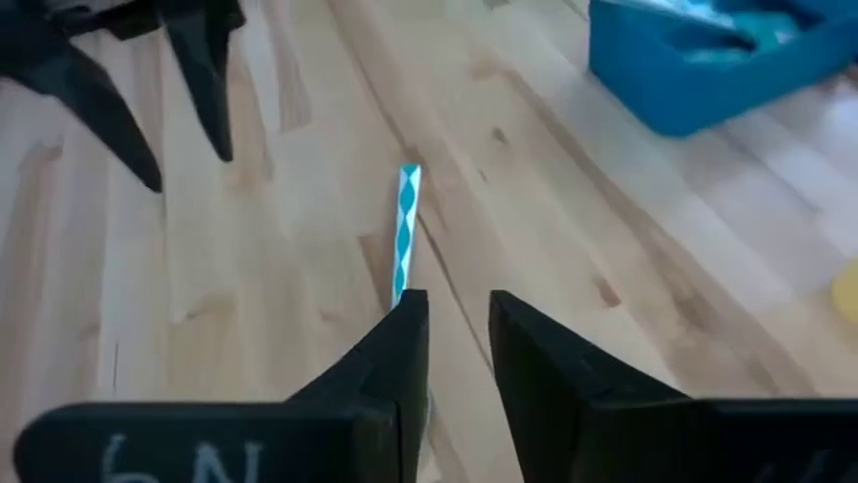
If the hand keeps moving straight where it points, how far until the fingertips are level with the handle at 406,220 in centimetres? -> Approx. 19 centimeters.
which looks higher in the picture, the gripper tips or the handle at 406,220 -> The handle at 406,220.
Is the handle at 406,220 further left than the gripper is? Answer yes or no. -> Yes.
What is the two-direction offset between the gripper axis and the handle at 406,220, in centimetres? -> Left 2 centimeters, down 4 centimeters.
